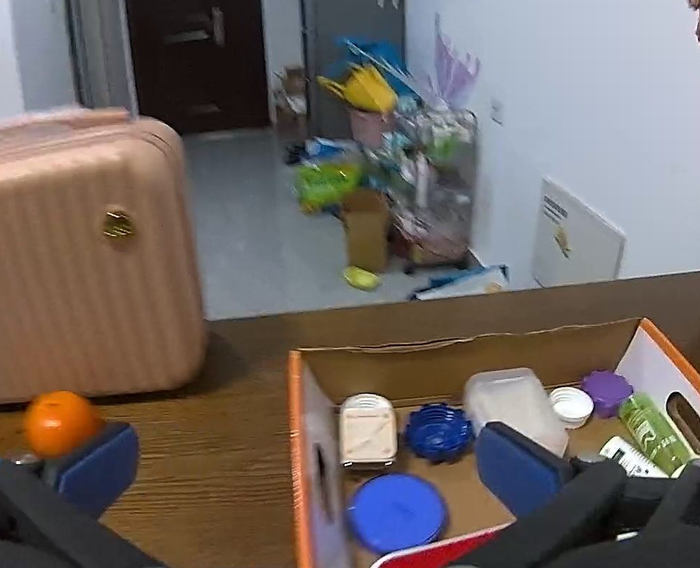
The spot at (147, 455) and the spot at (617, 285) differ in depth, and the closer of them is the spot at (147, 455).
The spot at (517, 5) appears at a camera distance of 59.5 inches.
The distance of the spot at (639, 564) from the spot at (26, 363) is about 19.3 inches.
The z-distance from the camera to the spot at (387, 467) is 14.9 inches.
